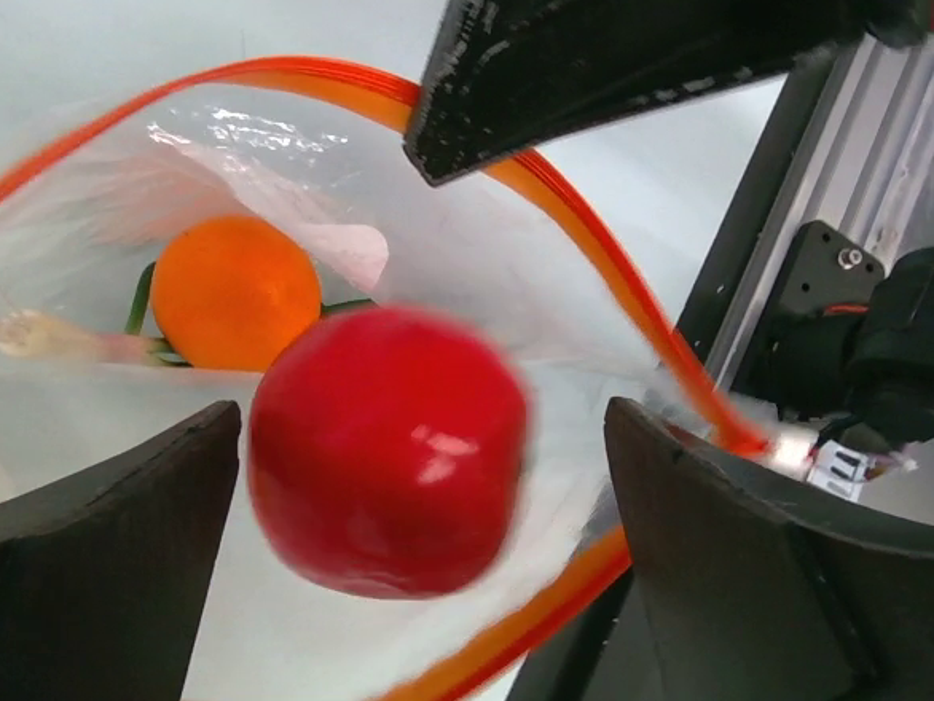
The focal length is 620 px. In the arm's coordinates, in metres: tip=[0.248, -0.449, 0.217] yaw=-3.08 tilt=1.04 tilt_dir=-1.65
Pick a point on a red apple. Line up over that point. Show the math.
Red apple: pixel (388, 450)
Spot straight below the gripper: (419, 404)
Error right in the picture ≈ -0.011 m
Error up in the picture ≈ -0.009 m
Picture right, in the arm's axes = (cos(yaw), sin(yaw)) = (cos(-3.08), sin(-3.08)) = (-0.998, -0.062)
Picture up, in the arm's axes = (-sin(yaw), cos(yaw)) = (0.062, -0.998)
Move = error right × picture right + error up × picture up = -0.011 × (-0.998, -0.062) + (-0.009) × (0.062, -0.998) = (0.010, 0.010) m
Target = tip + move = (0.248, -0.449) + (0.010, 0.010) = (0.258, -0.439) m
Distance to move = √(0.010² + 0.010²) = 0.014 m
Lined up to begin with (within 0.02 m)? 0.014 < 0.02, so yes
